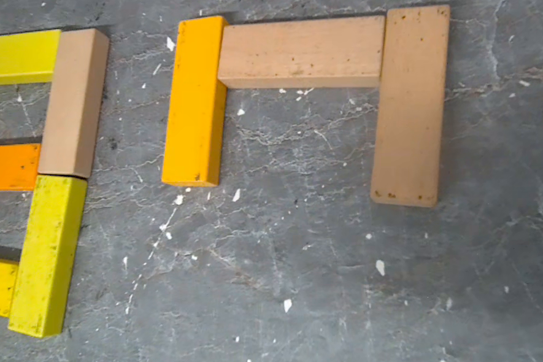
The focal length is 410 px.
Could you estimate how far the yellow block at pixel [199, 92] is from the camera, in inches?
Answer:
About 9 inches.
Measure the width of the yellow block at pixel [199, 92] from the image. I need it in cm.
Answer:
My estimate is 3 centimeters.
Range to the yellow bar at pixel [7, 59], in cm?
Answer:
Approximately 29 centimeters.
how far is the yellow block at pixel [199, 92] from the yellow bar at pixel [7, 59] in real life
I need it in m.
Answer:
Looks like 0.16 meters.
